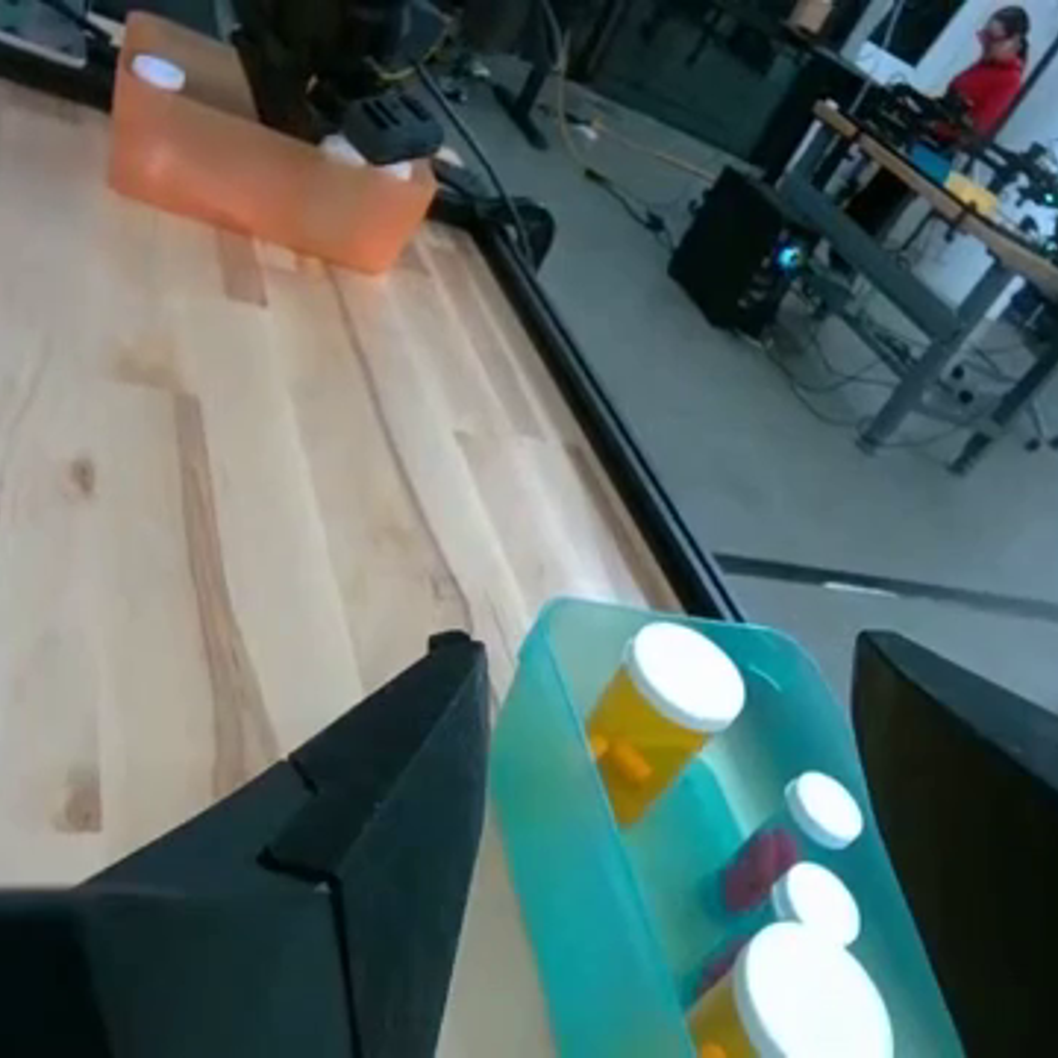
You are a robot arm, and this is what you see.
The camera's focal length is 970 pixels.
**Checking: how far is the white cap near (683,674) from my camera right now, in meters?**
0.339 meters, roughly.

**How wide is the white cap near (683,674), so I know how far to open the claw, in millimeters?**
44 millimeters, roughly.

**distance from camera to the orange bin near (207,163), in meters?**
I'd estimate 0.534 meters.

